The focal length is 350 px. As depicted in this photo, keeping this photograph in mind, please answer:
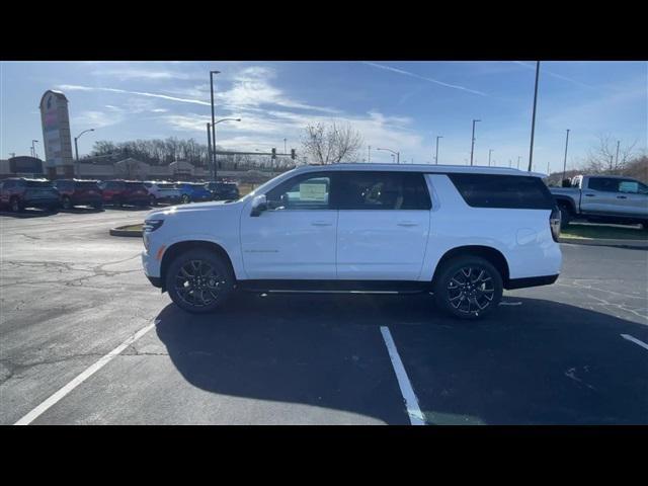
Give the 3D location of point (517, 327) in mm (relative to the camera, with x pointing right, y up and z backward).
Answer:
(2541, -1108, -4590)

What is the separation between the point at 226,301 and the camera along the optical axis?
5.38m

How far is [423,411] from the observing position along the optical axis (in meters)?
2.86

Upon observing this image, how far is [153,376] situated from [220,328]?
1163mm

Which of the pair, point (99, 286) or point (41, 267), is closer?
point (99, 286)

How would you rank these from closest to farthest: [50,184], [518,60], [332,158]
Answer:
[518,60], [50,184], [332,158]

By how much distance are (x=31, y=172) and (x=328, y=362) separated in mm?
79562

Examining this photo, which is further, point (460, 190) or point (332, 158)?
point (332, 158)

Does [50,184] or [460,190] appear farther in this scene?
[50,184]

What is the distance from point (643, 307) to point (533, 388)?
3.79m

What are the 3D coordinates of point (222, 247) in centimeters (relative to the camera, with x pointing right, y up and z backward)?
(-138, -6, -473)

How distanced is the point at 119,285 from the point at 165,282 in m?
2.15

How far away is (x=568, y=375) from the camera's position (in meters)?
3.44

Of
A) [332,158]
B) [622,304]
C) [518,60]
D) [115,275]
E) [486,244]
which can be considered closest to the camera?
[518,60]

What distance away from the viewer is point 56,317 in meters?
4.85

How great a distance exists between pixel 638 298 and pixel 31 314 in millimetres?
9477

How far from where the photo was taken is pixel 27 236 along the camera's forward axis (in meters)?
12.2

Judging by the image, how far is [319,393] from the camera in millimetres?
3107

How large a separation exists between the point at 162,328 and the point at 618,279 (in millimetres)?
8425

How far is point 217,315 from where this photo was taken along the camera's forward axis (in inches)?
194

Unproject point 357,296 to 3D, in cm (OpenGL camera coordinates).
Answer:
(57, -89, -588)

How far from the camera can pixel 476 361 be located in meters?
3.67

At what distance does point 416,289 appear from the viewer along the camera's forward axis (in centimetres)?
477
